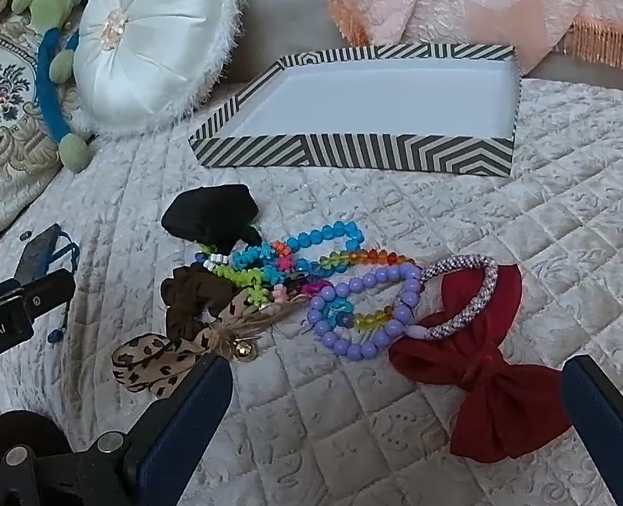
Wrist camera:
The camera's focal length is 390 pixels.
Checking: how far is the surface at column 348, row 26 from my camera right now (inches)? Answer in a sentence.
The picture puts the surface at column 348, row 26 at a depth of 18 inches.
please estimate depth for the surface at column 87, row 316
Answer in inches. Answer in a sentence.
The surface at column 87, row 316 is at a depth of 12 inches.
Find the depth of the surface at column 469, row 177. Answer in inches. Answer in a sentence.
From where the picture was taken, the surface at column 469, row 177 is about 11 inches away.
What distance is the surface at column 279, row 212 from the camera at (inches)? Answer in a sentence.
Relative to the camera, the surface at column 279, row 212 sits at a depth of 13 inches.
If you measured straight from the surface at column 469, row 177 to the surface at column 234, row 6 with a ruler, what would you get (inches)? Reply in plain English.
Straight-line distance, the surface at column 469, row 177 to the surface at column 234, row 6: 17 inches.
